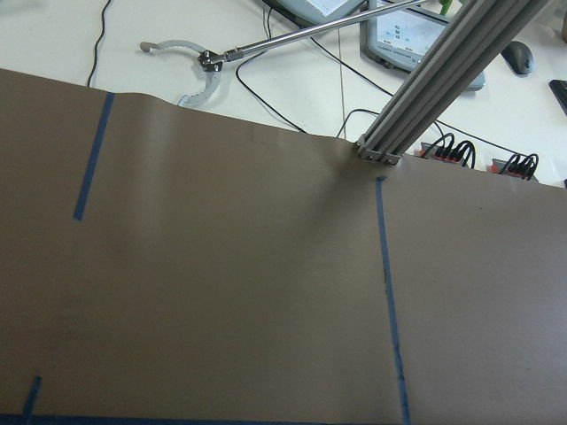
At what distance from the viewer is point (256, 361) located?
46.4cm

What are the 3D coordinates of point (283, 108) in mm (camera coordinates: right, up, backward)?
(-2, 203, -786)

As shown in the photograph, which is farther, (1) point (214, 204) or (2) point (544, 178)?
(2) point (544, 178)

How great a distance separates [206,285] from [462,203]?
17.04 inches

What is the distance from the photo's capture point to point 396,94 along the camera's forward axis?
0.546 m

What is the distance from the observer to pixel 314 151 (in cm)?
62.5

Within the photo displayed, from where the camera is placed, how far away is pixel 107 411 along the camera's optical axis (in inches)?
15.88

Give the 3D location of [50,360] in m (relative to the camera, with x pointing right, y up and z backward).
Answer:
(-0.232, -0.145, -0.408)

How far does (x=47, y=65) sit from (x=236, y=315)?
530mm

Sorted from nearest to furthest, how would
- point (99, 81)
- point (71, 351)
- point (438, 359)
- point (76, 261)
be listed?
point (71, 351) → point (76, 261) → point (438, 359) → point (99, 81)

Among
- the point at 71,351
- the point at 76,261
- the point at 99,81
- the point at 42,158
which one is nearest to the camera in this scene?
the point at 71,351

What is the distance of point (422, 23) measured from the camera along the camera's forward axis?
100.0 centimetres

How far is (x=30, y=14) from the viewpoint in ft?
2.327

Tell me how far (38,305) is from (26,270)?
4.1cm

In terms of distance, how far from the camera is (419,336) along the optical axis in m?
0.539

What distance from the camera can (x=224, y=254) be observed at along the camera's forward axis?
51.0 centimetres

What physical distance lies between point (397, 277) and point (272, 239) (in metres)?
0.182

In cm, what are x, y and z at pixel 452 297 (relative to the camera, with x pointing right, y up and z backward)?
(23.7, -11.7, -58.1)

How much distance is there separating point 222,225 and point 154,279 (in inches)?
4.23

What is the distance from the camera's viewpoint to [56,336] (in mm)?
419

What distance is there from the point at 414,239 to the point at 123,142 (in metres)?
0.427

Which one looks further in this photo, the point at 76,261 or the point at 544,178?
the point at 544,178

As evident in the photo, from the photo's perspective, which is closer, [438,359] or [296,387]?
[296,387]
